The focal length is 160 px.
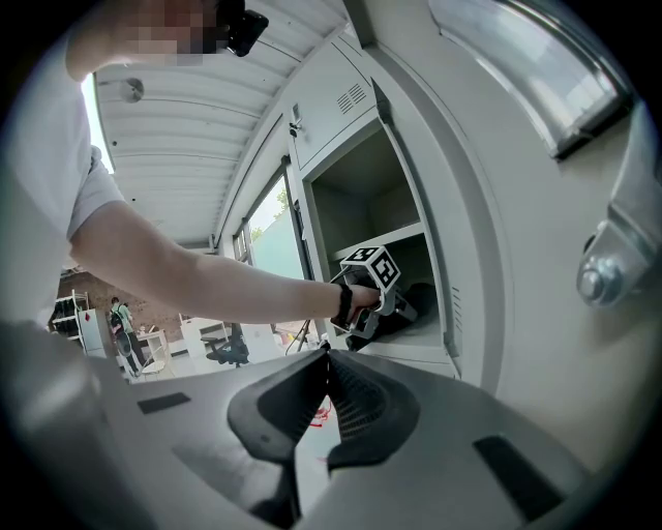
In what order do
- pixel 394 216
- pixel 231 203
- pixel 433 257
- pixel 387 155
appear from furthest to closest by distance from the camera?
pixel 231 203 > pixel 394 216 > pixel 387 155 > pixel 433 257

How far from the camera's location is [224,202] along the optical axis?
2.29 meters

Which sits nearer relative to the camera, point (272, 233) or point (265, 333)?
point (265, 333)

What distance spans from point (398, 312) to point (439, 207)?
20.7 centimetres

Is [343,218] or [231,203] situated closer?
[343,218]

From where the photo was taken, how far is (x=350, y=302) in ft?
0.88

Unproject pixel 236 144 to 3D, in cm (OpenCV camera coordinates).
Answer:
(-116.7, -151.3, 145.4)

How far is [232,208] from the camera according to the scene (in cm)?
235.5

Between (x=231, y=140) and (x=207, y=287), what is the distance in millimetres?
2194

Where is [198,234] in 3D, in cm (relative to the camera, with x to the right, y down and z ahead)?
(-331.2, -82.0, 316.1)

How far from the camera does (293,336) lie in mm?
1851

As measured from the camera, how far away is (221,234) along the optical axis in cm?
316.9

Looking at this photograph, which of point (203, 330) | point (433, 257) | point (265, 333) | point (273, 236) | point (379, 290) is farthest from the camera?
point (203, 330)

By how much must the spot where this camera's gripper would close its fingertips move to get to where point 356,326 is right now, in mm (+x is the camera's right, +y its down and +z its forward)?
(51, 52, 159)

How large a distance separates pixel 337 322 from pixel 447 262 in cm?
20.4

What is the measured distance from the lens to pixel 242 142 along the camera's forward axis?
4.801ft

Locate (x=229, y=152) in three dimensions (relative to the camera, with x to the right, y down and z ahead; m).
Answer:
(-1.306, -1.468, 1.524)

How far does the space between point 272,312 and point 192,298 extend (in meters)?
0.12

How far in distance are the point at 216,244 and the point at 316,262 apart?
4448mm

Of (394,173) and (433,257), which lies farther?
(394,173)

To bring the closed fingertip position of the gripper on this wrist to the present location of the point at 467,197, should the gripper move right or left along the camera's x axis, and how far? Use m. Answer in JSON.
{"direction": "right", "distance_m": 0.097}

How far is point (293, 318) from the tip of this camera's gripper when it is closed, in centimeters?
14.2

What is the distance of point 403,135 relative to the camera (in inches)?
7.32

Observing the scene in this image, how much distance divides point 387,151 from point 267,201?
2.19 meters

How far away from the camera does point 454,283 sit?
17.4 cm

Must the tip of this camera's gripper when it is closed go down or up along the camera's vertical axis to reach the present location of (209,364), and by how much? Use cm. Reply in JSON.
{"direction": "down", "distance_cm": 183.6}

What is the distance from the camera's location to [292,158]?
0.40 m
